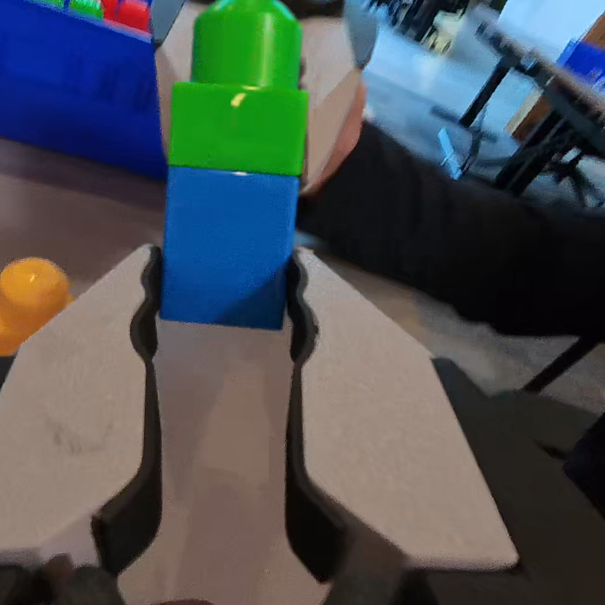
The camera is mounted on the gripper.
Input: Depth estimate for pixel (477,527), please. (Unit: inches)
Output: 2.8
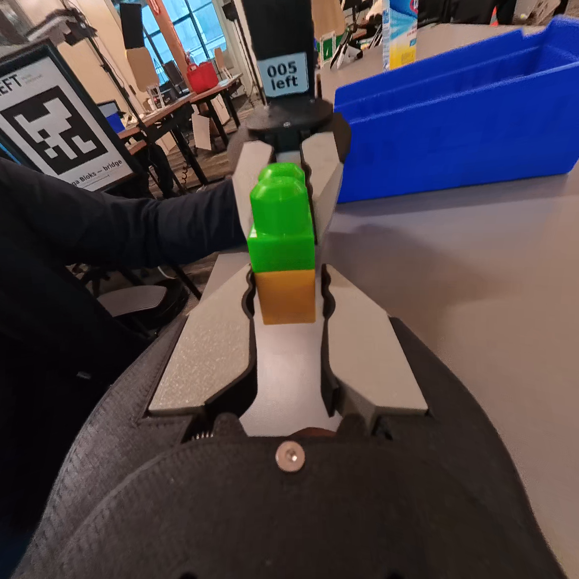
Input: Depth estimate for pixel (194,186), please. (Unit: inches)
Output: 122.4
